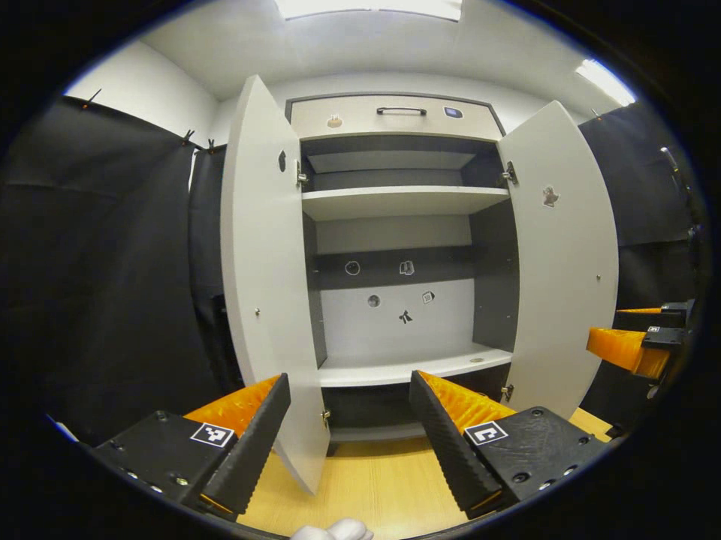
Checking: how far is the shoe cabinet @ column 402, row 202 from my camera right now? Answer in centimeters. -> 25.2
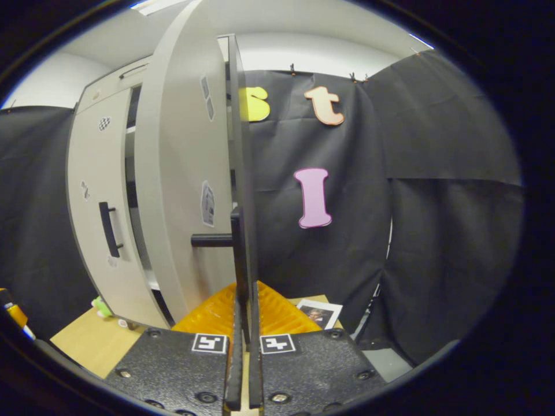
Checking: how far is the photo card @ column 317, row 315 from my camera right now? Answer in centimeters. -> 52.7
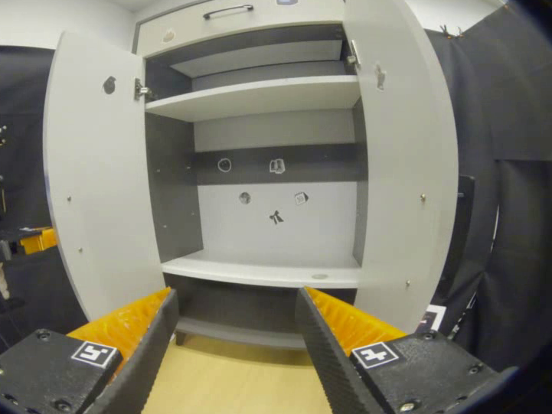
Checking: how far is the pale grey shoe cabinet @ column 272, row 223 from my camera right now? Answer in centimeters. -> 81.5
